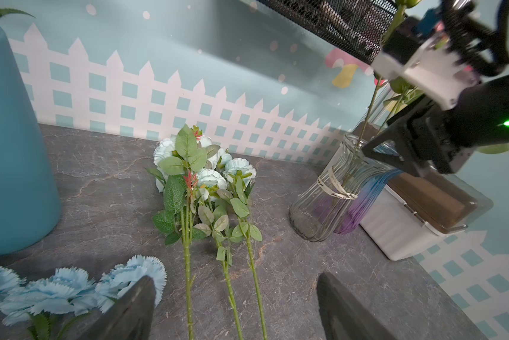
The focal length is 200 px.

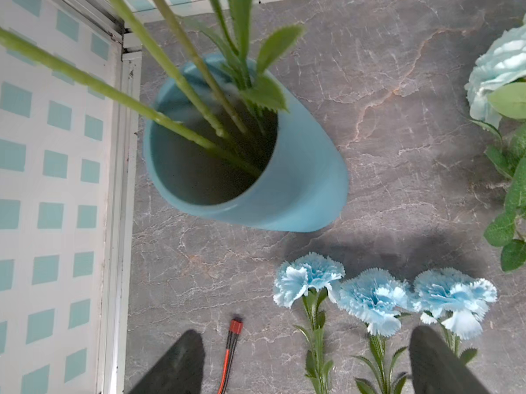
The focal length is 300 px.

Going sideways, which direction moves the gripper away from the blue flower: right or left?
left
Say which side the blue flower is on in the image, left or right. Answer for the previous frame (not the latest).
left
